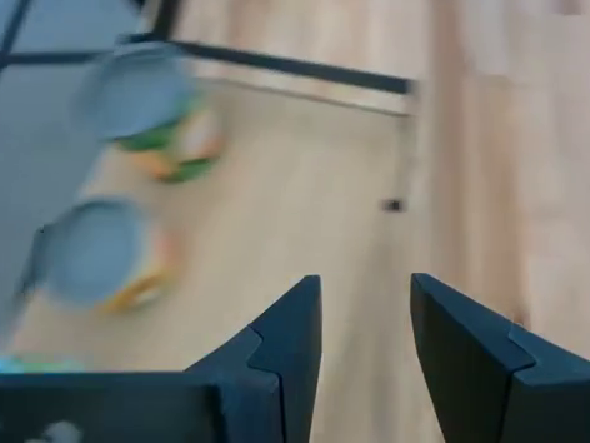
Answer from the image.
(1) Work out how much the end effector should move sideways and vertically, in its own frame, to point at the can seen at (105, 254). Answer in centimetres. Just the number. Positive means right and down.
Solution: -13.1, 3.5
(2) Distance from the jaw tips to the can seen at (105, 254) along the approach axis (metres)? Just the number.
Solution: 0.102
